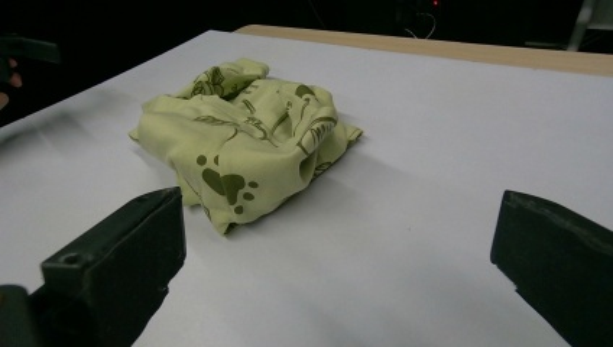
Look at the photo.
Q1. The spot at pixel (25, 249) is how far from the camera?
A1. Maybe 271mm.

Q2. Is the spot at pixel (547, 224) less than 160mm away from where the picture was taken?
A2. Yes

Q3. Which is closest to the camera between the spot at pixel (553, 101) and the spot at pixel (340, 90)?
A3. The spot at pixel (553, 101), by the look of it.

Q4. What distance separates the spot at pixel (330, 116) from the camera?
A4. About 209mm.

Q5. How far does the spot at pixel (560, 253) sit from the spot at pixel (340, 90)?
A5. My estimate is 317mm.

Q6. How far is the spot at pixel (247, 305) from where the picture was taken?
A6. Estimated at 189mm.

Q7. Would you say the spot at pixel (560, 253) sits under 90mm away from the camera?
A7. Yes

